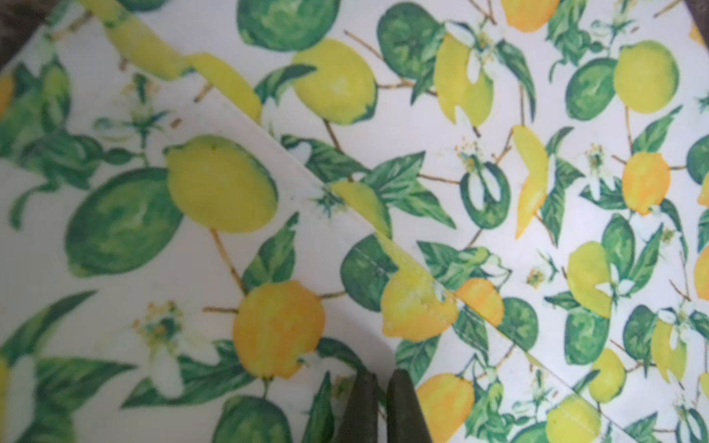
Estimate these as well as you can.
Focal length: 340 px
1. Depth of the spot at pixel column 76, row 250 from the viewer? Measure in mm. Just the number.
83
2. From the viewpoint of this shot, is the spot at pixel column 595, row 126 under 200mm away? (Y/N)
Y
3. what is distance between the spot at pixel column 651, row 42 and the spot at pixel column 595, row 126
Measure in mm. Just the number.
44
